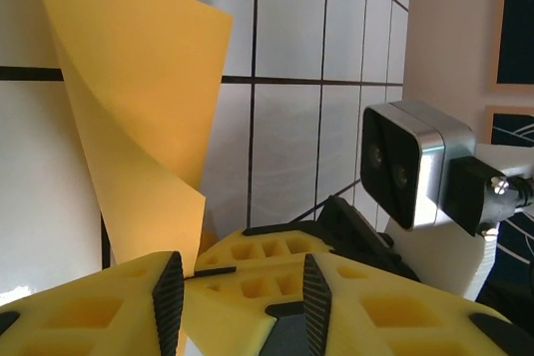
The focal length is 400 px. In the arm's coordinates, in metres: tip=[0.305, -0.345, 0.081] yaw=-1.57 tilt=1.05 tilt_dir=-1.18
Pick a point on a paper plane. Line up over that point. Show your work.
Paper plane: at (140, 85)
Going straight down, the gripper lands at: (63, 215)
Error right in the picture ≈ 0.031 m
Error up in the picture ≈ 0.043 m
Picture right, in the arm's axes = (cos(yaw), sin(yaw)) = (cos(-1.57), sin(-1.57)) = (0.001, -1.000)
Picture up, in the arm's axes = (-sin(yaw), cos(yaw)) = (1.000, 0.001)
Move = error right × picture right + error up × picture up = 0.031 × (0.001, -1.000) + 0.043 × (1.000, 0.001) = (0.043, -0.031) m
New position = tip + move = (0.305, -0.345) + (0.043, -0.031) = (0.348, -0.376) m
Distance to move = √(0.043² + (-0.031)²) = 0.053 m
Lined up before the move (within 0.02 m)? 0.053 ≥ 0.02, so no
